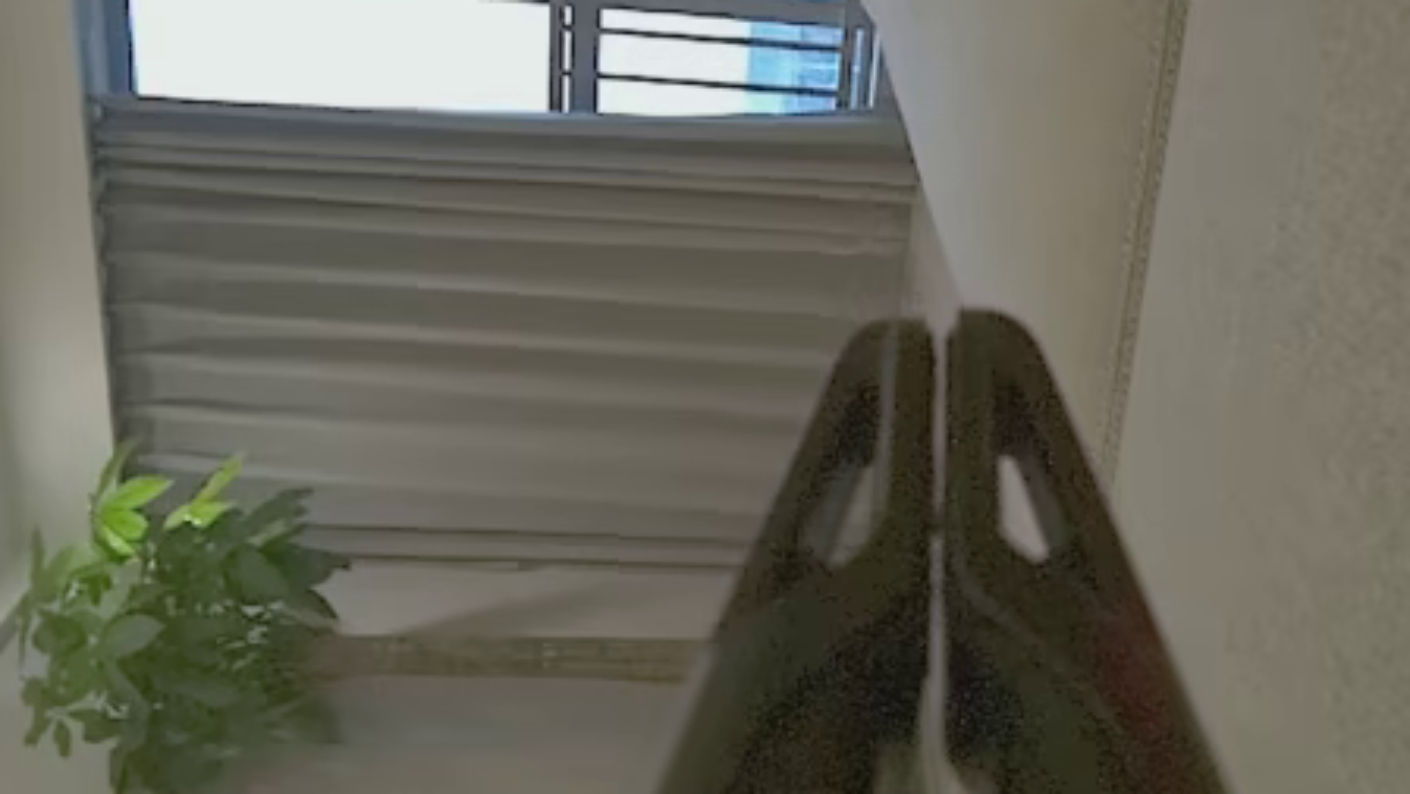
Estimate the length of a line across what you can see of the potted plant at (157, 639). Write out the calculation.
True span ≈ 69.5 cm
Edge pixels: (30, 726), (303, 541)
Span in the image = √((303 - 30)² + (726 - 541)²) = 330 px
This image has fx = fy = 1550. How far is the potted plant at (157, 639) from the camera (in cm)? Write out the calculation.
Distance from the camera = focal length · true span / span in the image = 1550 · 69.5 / 330 = 326.4 cm
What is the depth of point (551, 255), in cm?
405.1
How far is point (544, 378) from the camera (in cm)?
416.4
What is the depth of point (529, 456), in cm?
423.0
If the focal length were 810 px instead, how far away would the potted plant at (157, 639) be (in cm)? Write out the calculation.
Distance from the camera = focal length · true span / span in the image = 810 · 69.5 / 330 = 170.6 cm
